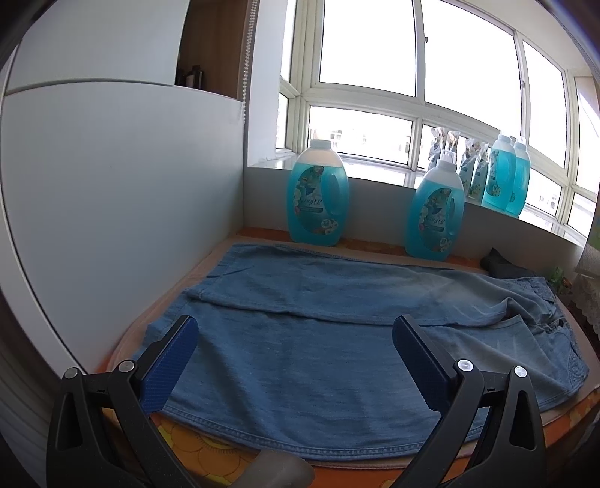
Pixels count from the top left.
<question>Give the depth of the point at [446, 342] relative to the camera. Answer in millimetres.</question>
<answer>283 millimetres</answer>
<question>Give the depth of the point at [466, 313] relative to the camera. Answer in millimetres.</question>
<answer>338 millimetres</answer>
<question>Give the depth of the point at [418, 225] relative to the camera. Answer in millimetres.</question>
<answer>523 millimetres</answer>
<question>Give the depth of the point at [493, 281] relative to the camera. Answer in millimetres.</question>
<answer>413 millimetres</answer>
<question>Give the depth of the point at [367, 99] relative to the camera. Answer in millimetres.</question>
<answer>1107 millimetres</answer>
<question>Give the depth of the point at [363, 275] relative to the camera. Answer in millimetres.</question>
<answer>452 millimetres</answer>
